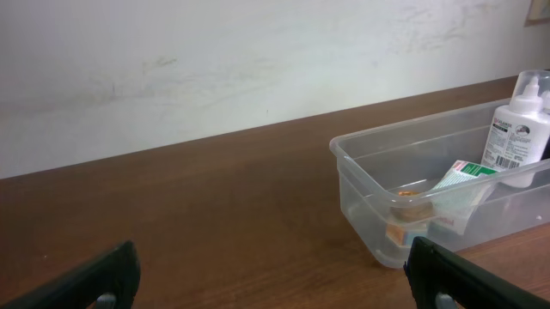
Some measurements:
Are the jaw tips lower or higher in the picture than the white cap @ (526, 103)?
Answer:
Lower
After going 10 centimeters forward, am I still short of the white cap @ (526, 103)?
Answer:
Yes
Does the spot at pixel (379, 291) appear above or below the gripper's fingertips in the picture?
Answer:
Below
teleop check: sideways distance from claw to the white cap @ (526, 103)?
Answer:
Right by 11.6 inches
